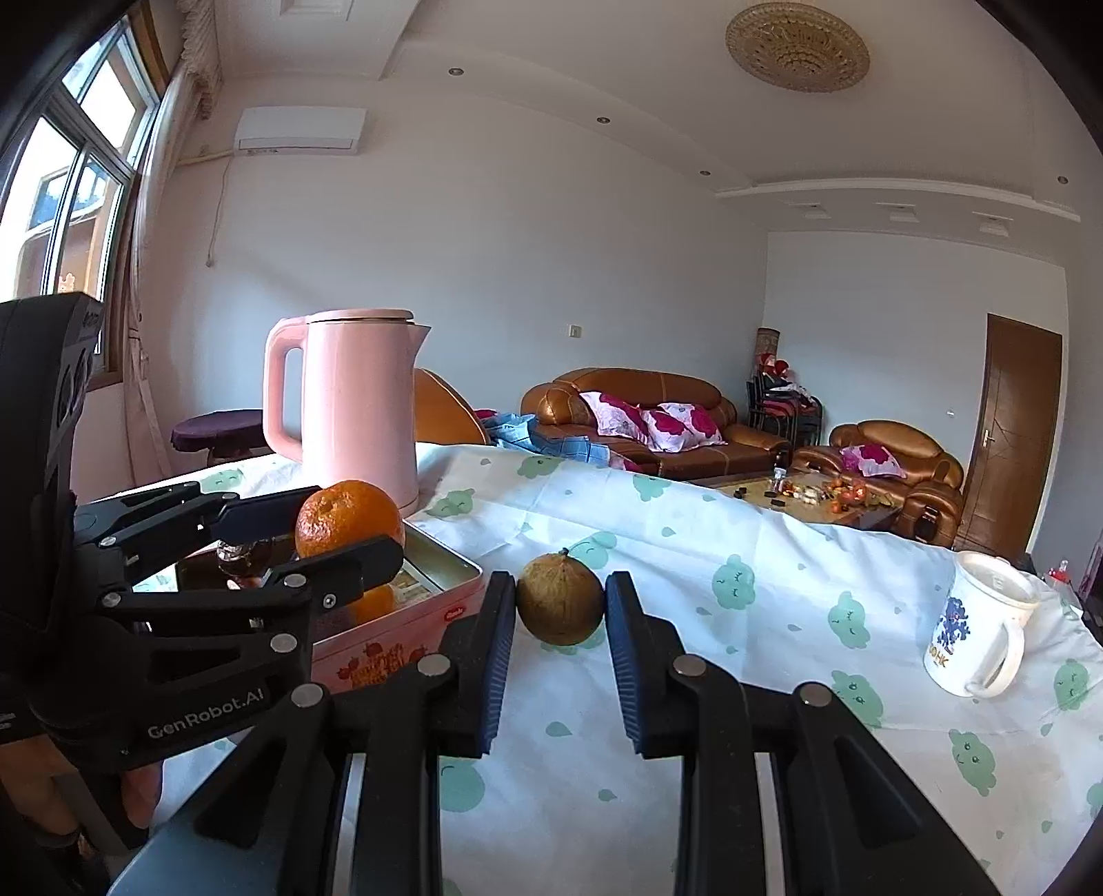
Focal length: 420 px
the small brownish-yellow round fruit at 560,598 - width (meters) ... 0.027
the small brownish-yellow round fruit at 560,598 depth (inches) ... 4.4
